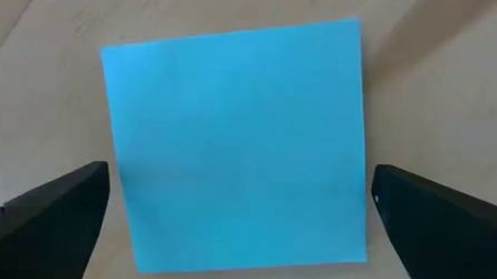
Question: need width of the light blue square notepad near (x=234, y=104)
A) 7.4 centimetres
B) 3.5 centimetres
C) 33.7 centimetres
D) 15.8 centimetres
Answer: A

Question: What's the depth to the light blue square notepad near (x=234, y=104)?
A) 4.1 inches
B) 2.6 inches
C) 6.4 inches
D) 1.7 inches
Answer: A

